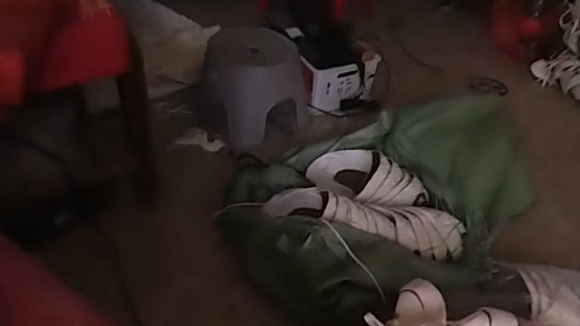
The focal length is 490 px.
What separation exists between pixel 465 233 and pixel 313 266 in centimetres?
30.6

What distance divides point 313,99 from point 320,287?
0.60 metres

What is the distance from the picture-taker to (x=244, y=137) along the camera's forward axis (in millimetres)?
1311

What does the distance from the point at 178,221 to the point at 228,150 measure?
0.24 meters

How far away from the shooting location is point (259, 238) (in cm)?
101.4

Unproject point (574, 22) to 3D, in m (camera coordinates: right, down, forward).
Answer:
(0.876, -0.432, 1.493)

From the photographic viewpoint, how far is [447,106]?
116.4 cm

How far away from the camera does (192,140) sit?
1256 mm

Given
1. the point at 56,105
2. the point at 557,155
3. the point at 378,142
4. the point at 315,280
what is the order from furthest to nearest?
the point at 557,155 → the point at 378,142 → the point at 56,105 → the point at 315,280

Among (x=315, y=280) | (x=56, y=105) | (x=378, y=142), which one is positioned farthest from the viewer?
(x=378, y=142)

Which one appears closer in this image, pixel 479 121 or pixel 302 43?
pixel 479 121

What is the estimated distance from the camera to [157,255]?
3.499ft

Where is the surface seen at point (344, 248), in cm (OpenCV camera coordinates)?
(9.9, 15.5, 88.4)

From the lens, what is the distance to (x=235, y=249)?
1.05 metres

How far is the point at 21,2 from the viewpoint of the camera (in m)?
0.65

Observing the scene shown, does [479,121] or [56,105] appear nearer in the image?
[56,105]

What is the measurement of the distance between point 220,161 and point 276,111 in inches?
7.39

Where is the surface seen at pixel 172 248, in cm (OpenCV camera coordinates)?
(-26.1, 18.8, 107.5)

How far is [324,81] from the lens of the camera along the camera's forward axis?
1.29 m

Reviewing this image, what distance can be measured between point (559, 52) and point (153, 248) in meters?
1.41

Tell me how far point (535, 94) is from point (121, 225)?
1.35 metres

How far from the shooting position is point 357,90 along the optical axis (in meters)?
1.33

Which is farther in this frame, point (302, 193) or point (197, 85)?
point (197, 85)
